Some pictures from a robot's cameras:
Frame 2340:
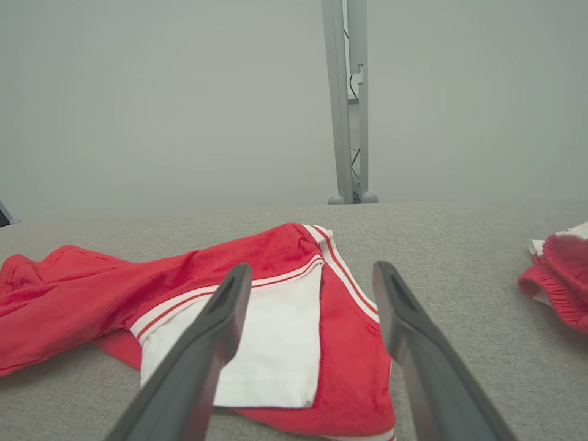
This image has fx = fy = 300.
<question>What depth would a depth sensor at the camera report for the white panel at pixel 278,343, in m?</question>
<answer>0.187 meters</answer>
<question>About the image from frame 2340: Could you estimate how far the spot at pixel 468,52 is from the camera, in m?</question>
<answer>0.534 meters</answer>
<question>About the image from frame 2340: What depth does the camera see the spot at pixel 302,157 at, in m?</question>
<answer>0.685 meters</answer>
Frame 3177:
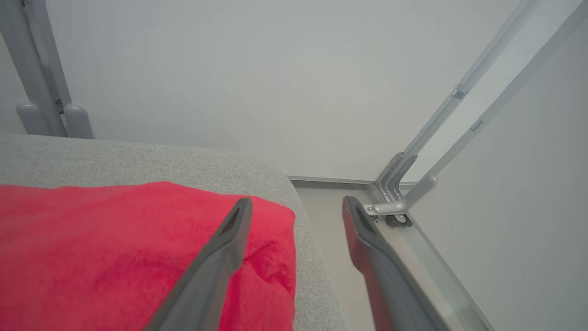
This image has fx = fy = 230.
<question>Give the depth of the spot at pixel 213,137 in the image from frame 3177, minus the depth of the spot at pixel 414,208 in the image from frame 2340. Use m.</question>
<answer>0.179 meters</answer>
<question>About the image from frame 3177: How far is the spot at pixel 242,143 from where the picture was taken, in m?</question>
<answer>0.583 meters</answer>
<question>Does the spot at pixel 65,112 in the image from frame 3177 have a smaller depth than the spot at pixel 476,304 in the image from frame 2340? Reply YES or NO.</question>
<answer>NO</answer>
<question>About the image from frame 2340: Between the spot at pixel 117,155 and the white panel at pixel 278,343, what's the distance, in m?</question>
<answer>0.745 meters</answer>
